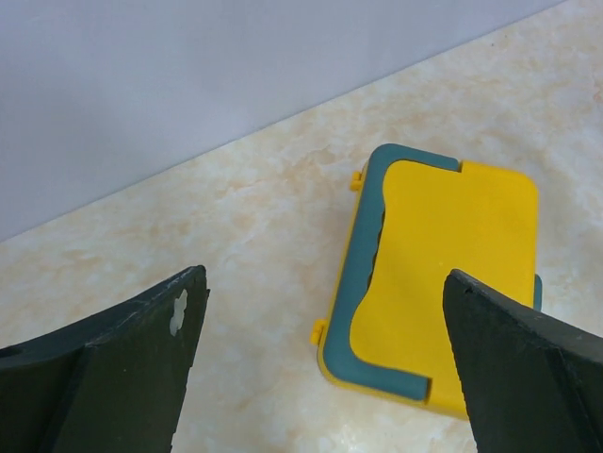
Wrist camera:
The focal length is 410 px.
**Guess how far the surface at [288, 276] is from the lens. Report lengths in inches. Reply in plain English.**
Depth: 19.0 inches.

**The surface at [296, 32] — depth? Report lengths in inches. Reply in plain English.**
17.9 inches from the camera.

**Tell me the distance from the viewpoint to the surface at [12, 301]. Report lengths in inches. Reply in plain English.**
Depth: 19.2 inches.

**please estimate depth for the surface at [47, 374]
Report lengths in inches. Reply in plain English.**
I'd estimate 2.6 inches.

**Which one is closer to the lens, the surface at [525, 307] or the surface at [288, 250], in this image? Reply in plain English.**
The surface at [525, 307] is nearer.

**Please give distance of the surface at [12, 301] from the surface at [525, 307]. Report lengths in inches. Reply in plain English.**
My estimate is 21.8 inches.

